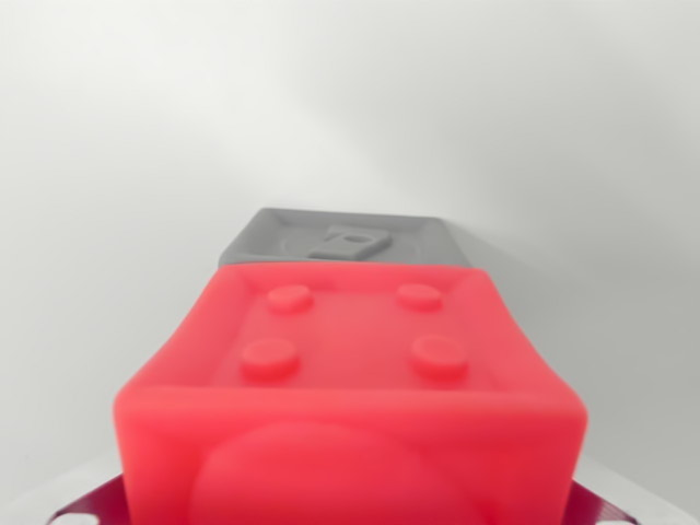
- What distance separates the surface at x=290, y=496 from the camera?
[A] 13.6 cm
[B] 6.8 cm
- [B] 6.8 cm
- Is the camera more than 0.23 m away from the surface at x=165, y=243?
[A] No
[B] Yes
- [A] No
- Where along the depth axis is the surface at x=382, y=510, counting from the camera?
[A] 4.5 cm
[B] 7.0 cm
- [B] 7.0 cm
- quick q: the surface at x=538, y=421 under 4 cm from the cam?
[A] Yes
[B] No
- [B] No
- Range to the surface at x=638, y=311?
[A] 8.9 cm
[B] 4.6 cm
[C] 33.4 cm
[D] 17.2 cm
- [D] 17.2 cm
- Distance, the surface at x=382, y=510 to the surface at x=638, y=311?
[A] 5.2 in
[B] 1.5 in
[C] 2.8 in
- [A] 5.2 in
